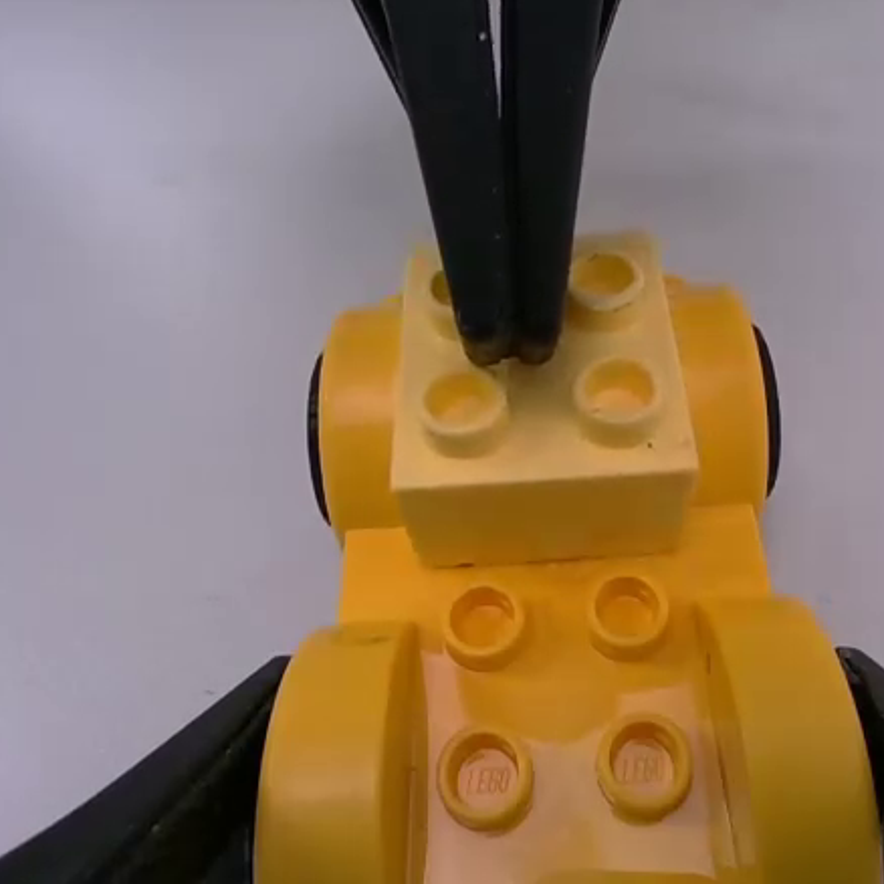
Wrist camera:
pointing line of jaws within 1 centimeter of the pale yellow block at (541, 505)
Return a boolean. False
